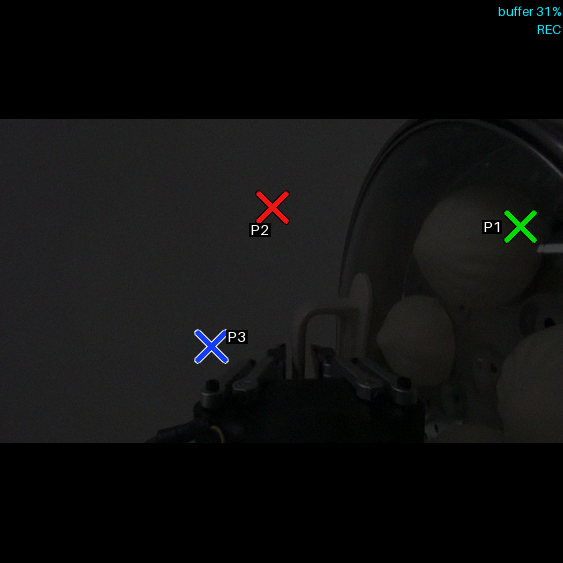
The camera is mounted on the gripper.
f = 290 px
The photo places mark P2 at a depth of 18.7 inches.
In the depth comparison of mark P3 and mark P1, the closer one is mark P1.
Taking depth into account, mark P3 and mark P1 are 17.3 inches apart.
